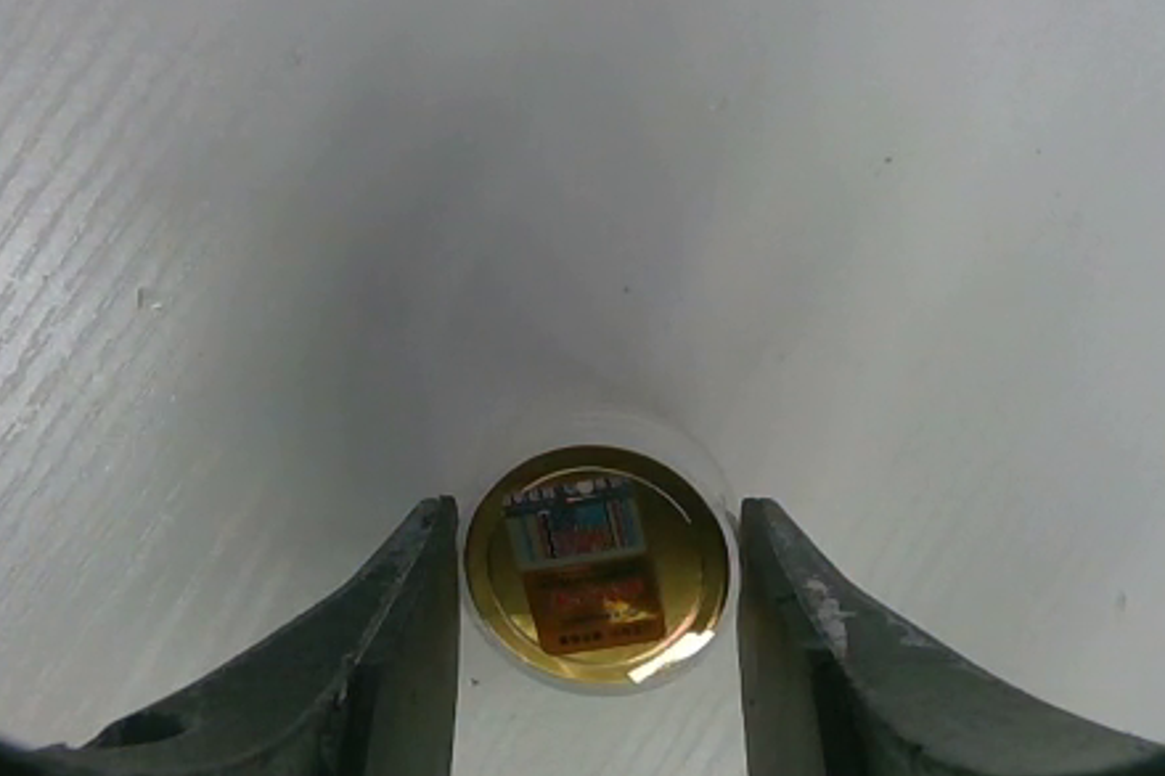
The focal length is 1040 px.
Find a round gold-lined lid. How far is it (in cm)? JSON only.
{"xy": [597, 557], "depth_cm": 13.9}
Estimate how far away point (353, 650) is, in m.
0.087
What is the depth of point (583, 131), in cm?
15.4
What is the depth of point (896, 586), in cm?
18.6
